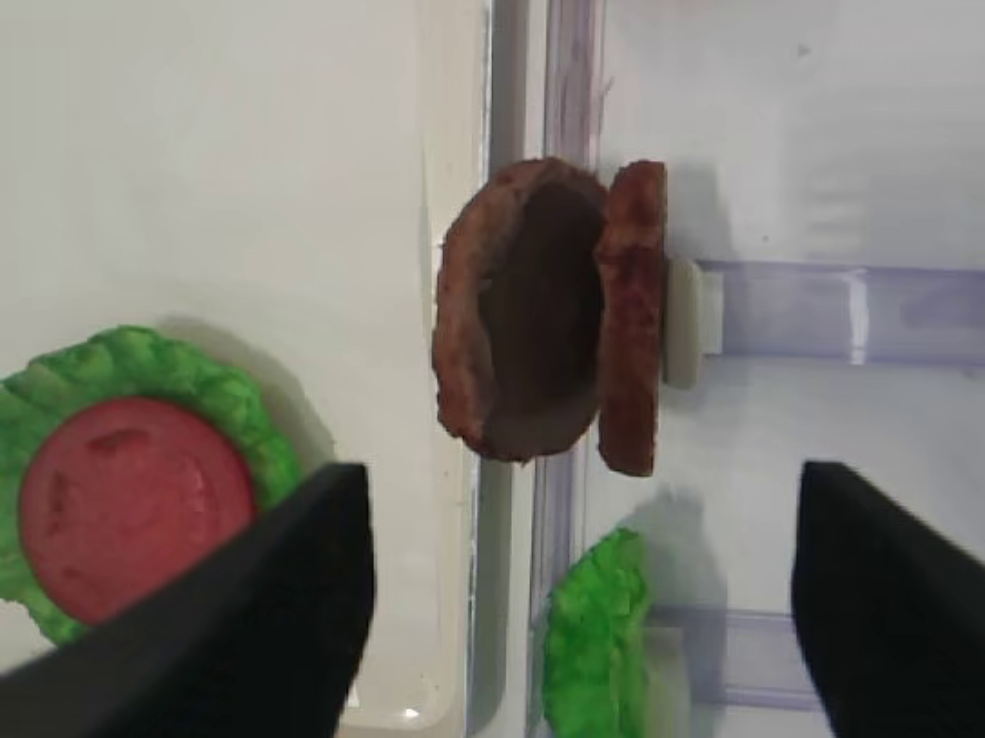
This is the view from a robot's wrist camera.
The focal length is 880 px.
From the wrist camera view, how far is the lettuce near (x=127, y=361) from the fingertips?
about 24.2 cm
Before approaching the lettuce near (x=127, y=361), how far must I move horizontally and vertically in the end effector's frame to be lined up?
15.5 cm to the left, then 5.2 cm down
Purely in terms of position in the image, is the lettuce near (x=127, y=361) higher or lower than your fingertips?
higher
